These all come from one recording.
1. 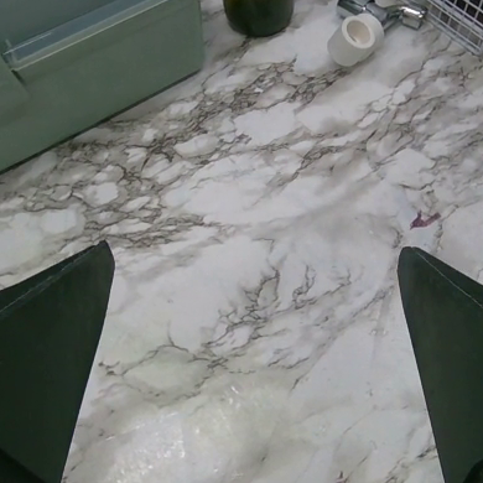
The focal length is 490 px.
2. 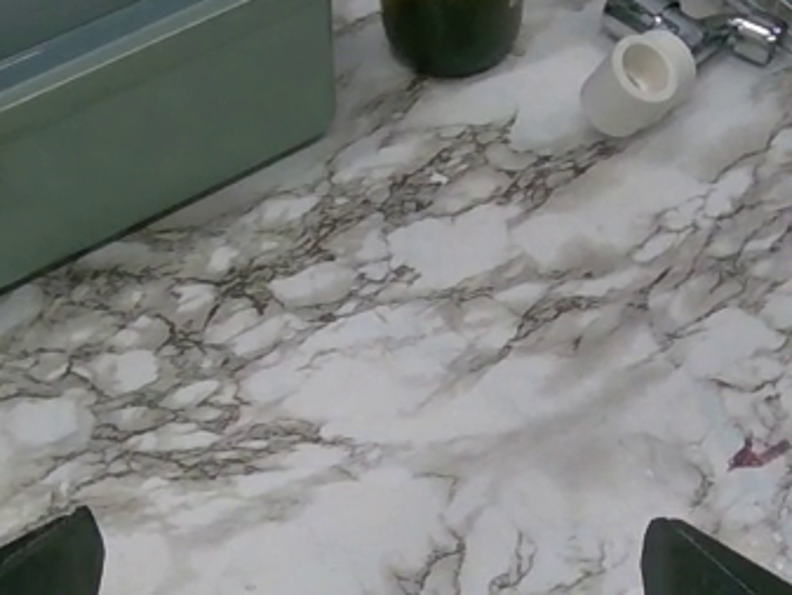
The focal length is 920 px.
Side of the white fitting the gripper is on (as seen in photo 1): left
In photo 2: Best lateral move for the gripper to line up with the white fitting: right.
